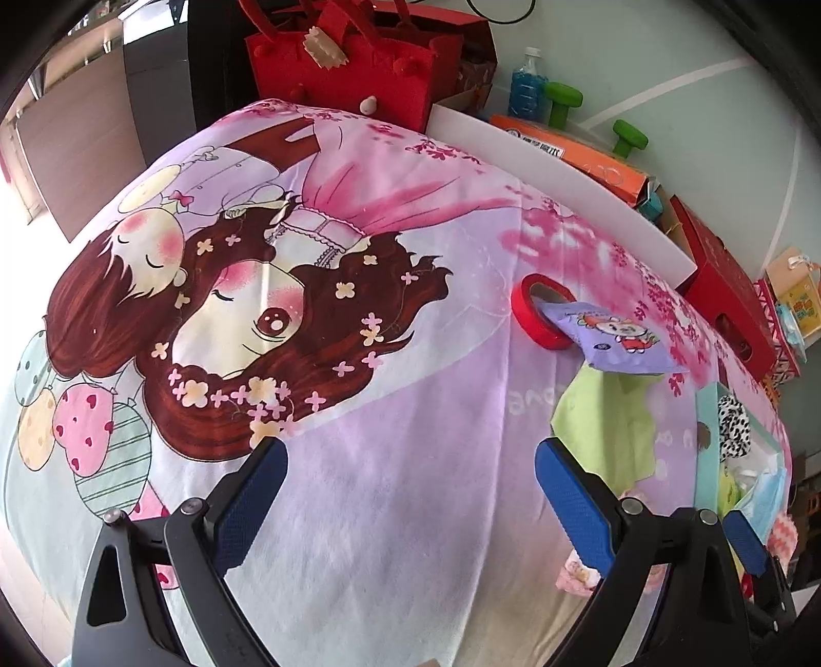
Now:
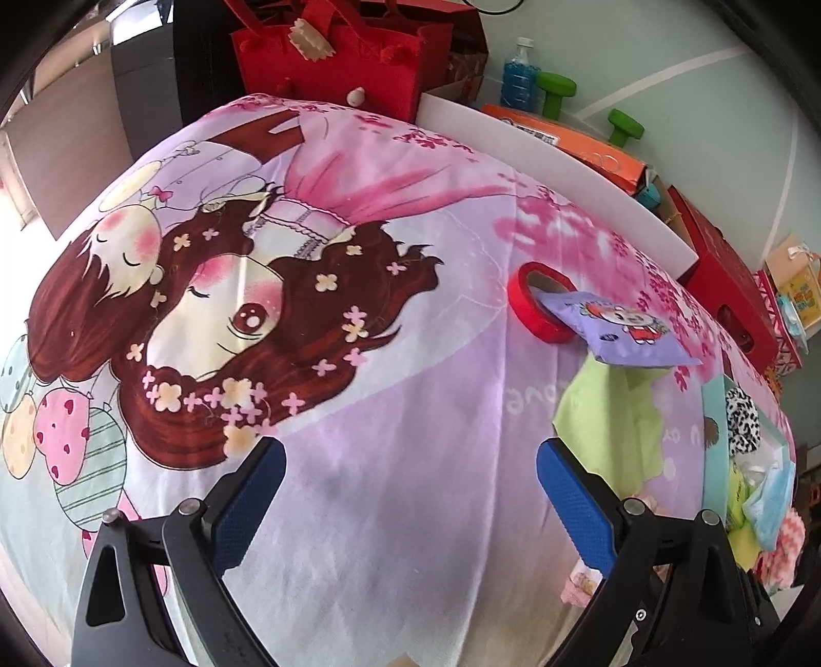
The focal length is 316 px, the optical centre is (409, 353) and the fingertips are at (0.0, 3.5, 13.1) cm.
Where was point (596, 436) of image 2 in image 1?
[591, 437]
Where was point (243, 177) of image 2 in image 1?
[262, 185]
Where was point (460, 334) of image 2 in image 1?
[467, 340]
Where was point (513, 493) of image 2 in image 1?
[513, 487]
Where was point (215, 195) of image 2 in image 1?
[235, 202]
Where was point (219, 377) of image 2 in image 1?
[245, 376]
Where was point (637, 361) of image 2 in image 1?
[627, 369]
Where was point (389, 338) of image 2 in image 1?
[403, 343]
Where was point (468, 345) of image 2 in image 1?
[474, 351]
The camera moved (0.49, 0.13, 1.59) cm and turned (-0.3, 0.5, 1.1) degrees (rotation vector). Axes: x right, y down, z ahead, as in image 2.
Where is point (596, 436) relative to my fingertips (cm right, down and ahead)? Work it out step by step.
Same point in image 1: (591, 437)
Lens distortion: too large to triangulate
Depth ≈ 14.5 cm
Right of the camera ≈ 10.2 cm
Down from the camera ≈ 4.5 cm
From the fingertips = (right, down, depth) - fingertips = (10.2, 4.5, 14.5) - (0.0, 3.5, 13.1) = (10.2, 1.0, 1.4) cm
Would closing now pinch that exact spot? no
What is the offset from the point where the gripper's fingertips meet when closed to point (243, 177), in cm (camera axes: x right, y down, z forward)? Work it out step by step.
Same point in image 1: (262, 185)
Lens distortion: too large to triangulate
Depth ≈ 19.3 cm
Right of the camera ≈ -12.9 cm
Down from the camera ≈ -13.7 cm
From the fingertips = (right, down, depth) - fingertips = (-12.9, -13.7, 19.3) - (0.0, 3.5, 13.1) = (-12.9, -17.2, 6.2) cm
Would closing now pinch that exact spot? no
